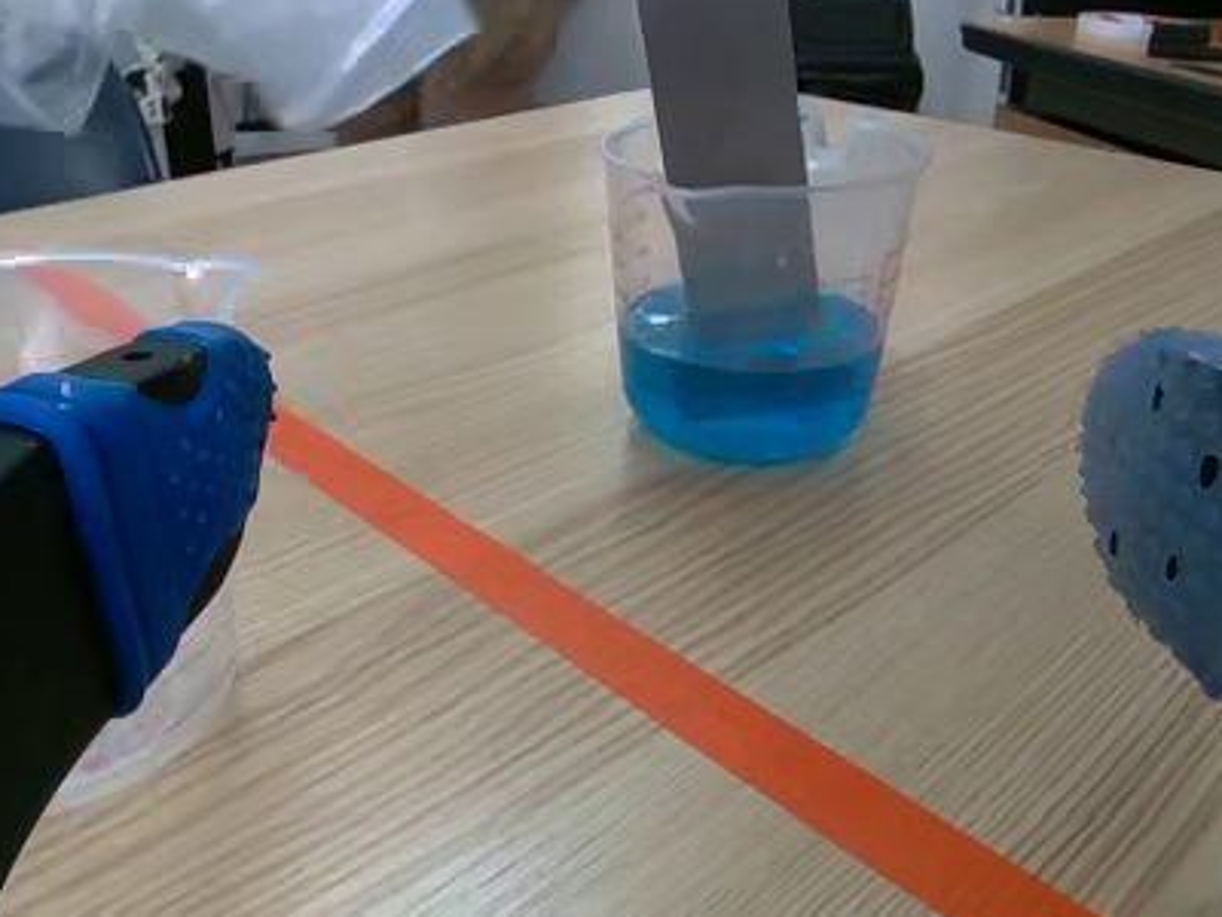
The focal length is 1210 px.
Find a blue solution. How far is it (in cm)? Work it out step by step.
Pixel: (759, 398)
Edge pixels: (626, 372), (876, 382)
Size in the image = sqrt((876 - 626)^2 + (382 - 372)^2) = 250 px
Real size: about 7.3 cm
Depth = focal length * real size / size in the image = 1210 * 7.3 / 250 = 35.3 cm
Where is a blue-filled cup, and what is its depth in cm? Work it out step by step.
Pixel: (753, 291)
Edge pixels: (617, 295), (898, 285)
Size in the image = sqrt((898 - 617)^2 + (295 - 285)^2) = 281 px
Real size: about 7.9 cm
Depth = focal length * real size / size in the image = 1210 * 7.9 / 281 = 34.0 cm
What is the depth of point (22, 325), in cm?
25.2
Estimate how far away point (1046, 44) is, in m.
1.017
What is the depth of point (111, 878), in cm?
21.2
